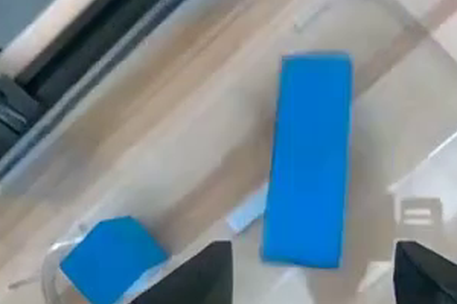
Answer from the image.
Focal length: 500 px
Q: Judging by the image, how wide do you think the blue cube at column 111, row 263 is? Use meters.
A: 0.040 meters or so.
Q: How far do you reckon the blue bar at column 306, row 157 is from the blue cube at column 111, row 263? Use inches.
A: That's roughly 3.8 inches.
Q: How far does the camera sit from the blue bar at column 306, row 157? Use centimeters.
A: It's about 20.9 centimeters away.
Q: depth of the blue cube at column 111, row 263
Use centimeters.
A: 21.7 centimeters, roughly.
